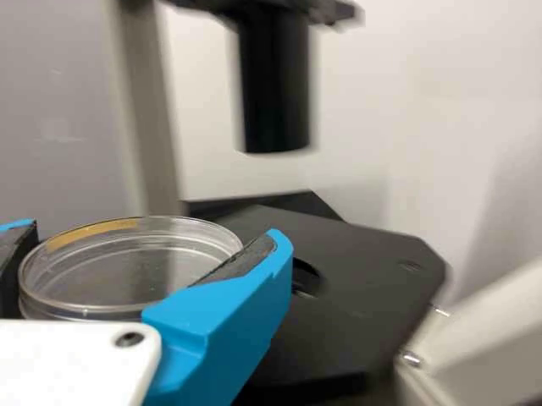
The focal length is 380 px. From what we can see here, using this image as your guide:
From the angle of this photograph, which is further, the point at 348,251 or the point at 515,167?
the point at 515,167

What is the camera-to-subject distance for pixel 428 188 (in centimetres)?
46.5

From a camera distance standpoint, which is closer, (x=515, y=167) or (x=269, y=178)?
(x=515, y=167)

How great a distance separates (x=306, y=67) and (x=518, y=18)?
0.23 meters

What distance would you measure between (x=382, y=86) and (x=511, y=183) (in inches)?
11.23

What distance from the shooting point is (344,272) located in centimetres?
21.3

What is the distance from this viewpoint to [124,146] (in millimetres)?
296

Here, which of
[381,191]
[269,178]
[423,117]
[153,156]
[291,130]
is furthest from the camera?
[269,178]

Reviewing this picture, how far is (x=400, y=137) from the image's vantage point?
527 mm

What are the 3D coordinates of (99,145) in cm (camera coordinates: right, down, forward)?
(-16.2, -5.4, 36.4)

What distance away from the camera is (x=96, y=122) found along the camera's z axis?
1.172ft

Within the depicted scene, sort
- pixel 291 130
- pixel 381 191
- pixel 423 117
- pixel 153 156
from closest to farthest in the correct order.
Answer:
pixel 291 130 → pixel 153 156 → pixel 423 117 → pixel 381 191

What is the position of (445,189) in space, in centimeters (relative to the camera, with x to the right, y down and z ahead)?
(19.7, -1.4, 43.1)

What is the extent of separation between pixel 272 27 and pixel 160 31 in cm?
14.2

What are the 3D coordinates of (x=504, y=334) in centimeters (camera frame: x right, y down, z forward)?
(8.6, 4.9, 14.0)

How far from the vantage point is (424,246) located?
0.797ft

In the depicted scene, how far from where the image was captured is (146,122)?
0.29 meters

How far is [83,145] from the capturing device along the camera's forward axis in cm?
36.0

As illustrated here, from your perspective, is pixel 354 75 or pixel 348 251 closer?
pixel 348 251

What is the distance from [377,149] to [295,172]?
42.9 cm

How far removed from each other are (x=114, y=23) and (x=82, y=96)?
109mm

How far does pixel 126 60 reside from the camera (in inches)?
10.80

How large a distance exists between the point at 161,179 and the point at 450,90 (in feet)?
1.03
